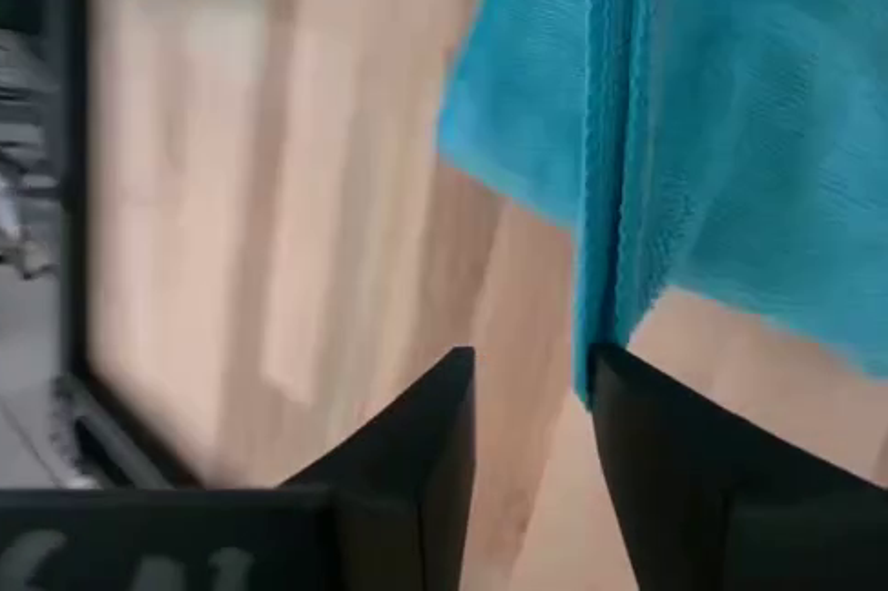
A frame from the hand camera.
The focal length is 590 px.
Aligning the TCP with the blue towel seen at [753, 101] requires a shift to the right.
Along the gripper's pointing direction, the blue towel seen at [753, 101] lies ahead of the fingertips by 61mm.
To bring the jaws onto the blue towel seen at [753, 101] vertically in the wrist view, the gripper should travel 44mm up.
